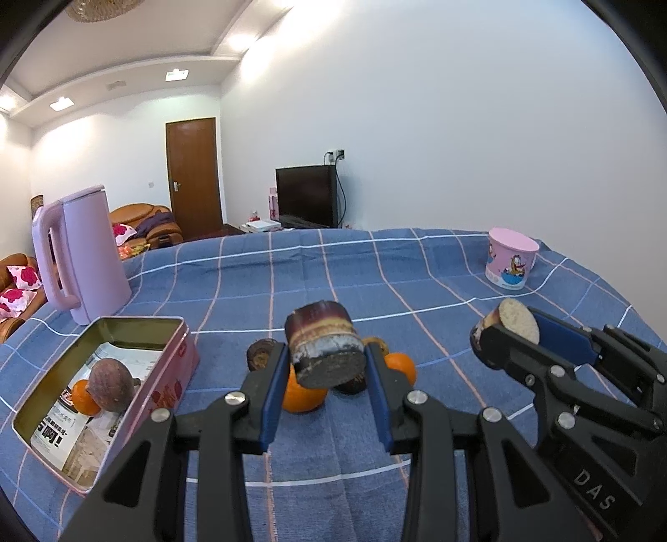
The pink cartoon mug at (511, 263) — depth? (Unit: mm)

343mm

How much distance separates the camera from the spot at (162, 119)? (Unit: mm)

2802mm

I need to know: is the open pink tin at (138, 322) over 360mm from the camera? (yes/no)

No

